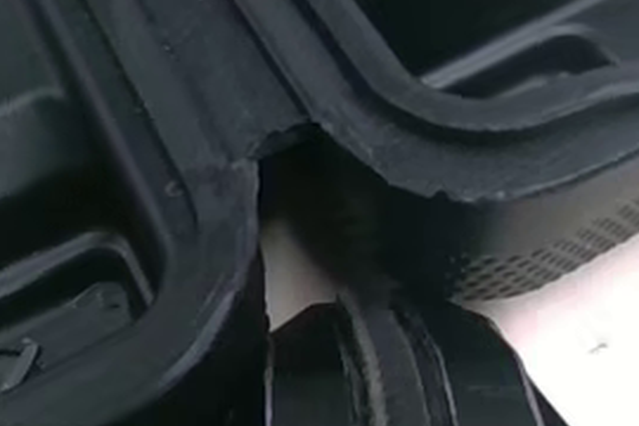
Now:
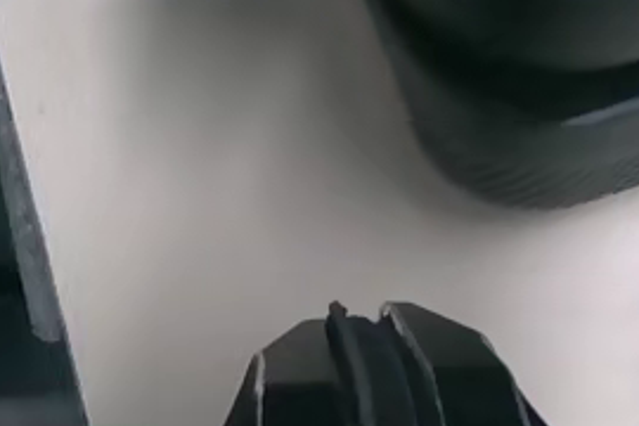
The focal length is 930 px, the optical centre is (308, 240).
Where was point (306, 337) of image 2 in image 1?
on the gripper
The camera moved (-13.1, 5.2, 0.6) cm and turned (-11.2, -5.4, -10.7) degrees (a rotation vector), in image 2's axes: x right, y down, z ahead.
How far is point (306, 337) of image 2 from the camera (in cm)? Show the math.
In image 1: it moves with the camera, so can't triangulate
Depth by eye ≈ 8.1 cm
